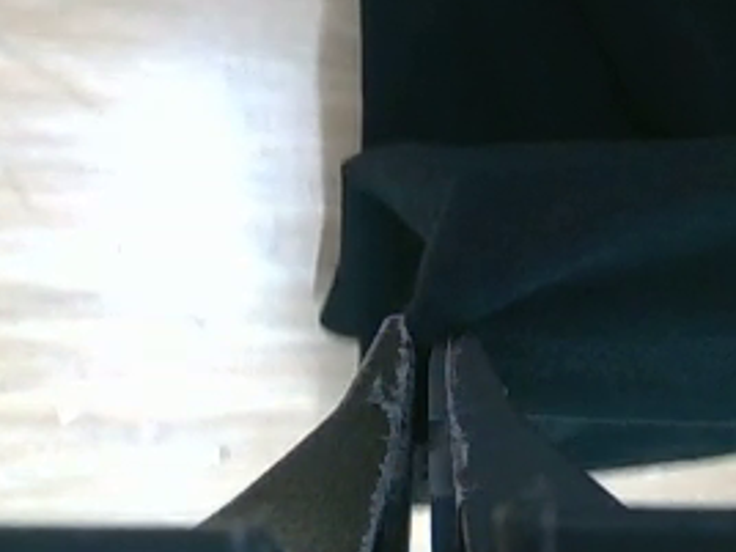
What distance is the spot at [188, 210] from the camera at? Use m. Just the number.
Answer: 0.306
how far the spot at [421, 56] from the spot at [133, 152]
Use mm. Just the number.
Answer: 82
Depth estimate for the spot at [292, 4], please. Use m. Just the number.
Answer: 0.286
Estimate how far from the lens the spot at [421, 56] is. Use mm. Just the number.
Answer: 292
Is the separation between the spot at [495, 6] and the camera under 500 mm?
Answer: yes
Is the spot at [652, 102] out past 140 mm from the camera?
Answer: yes
